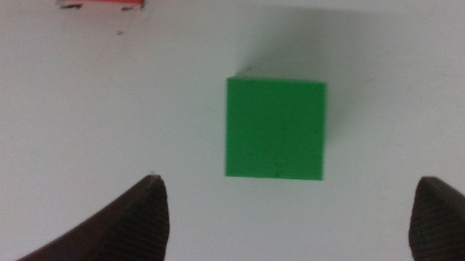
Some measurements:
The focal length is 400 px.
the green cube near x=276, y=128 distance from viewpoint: 191mm
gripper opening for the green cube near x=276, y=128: 47mm
